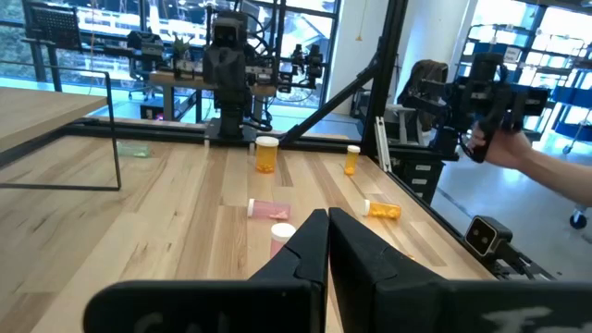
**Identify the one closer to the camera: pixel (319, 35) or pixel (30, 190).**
Pixel (30, 190).

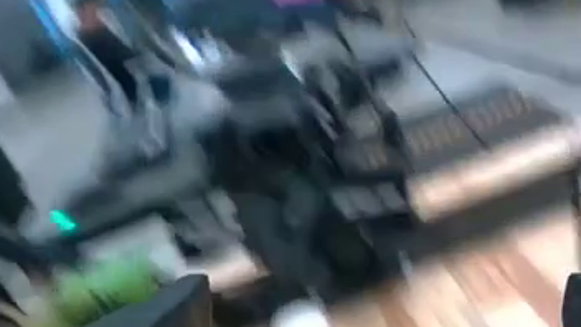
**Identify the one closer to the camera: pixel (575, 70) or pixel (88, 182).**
Pixel (88, 182).

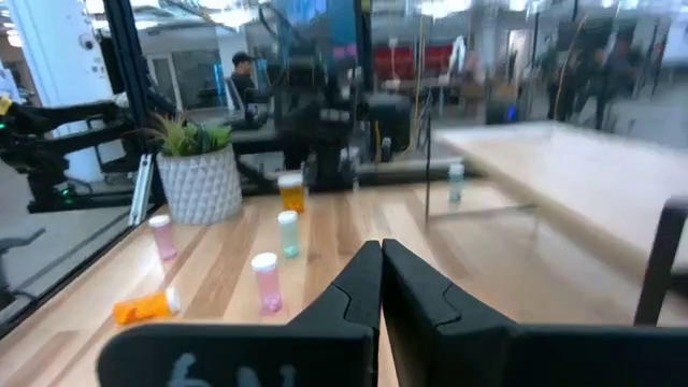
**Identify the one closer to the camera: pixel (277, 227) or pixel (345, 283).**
Pixel (345, 283).

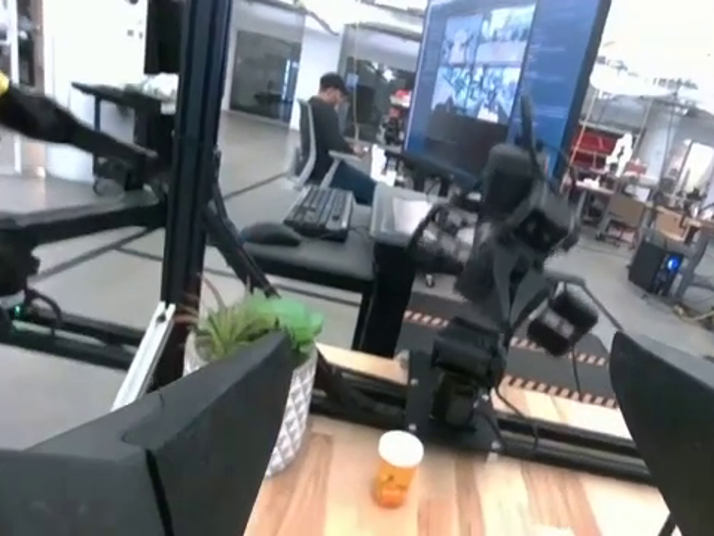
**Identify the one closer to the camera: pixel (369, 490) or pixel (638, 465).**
Pixel (369, 490).

